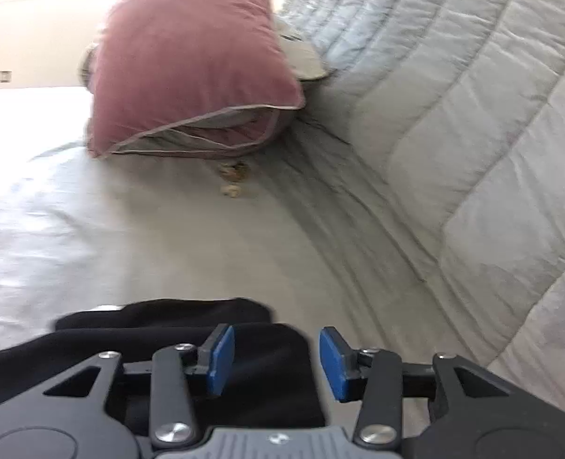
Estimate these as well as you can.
measured depth of the quilted grey headboard at (484, 124):
363mm
the point at (387, 447) z-depth:
52mm
viewer distance to the point at (487, 378):
72mm
distance camera to the point at (179, 306):
262mm
estimated depth of the point at (96, 274):
406mm
nearer of the point at (539, 316) and the point at (371, 217):
the point at (539, 316)
depth at the point at (159, 86):
510mm
